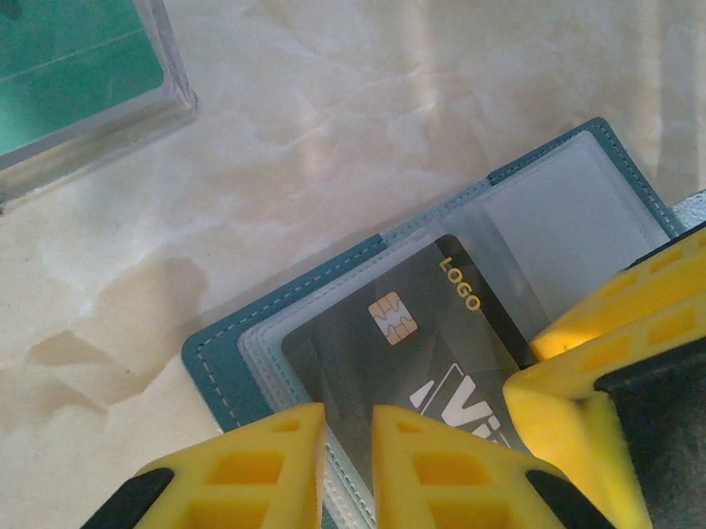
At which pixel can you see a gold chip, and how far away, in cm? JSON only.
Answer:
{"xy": [403, 336], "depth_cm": 10.5}

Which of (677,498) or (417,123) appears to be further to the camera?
(417,123)

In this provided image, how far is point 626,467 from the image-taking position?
66mm

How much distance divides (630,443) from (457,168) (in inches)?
3.69

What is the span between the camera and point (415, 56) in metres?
0.145

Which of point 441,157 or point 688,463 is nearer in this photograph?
point 688,463

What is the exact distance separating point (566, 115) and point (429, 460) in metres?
0.140

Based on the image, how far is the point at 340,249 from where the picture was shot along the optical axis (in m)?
0.119

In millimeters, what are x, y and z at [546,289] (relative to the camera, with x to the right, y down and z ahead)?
(58, 6, 125)

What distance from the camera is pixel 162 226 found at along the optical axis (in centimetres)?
10.8

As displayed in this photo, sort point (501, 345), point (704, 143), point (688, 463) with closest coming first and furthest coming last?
1. point (688, 463)
2. point (501, 345)
3. point (704, 143)

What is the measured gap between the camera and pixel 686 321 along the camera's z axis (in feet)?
0.226

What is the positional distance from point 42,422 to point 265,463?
5.4 cm

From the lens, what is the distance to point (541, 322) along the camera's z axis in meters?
0.121

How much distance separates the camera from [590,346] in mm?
85

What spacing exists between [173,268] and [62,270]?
0.079ft

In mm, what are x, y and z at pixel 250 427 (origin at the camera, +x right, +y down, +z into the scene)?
(-17, 29, 79)

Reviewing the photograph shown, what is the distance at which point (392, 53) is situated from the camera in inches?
5.62

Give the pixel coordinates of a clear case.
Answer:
(77, 77)
